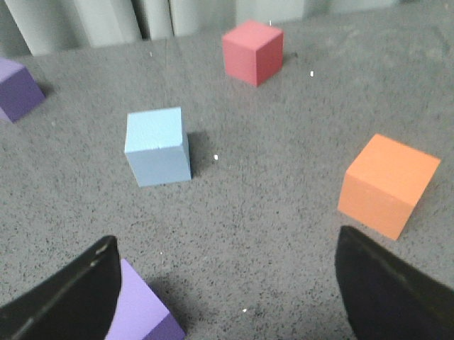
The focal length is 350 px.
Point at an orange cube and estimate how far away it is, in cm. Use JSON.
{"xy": [386, 180], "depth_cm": 29.8}
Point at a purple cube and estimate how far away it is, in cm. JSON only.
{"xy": [21, 95], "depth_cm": 49.0}
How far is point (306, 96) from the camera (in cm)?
47.6
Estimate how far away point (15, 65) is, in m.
0.48
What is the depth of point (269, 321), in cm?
29.2
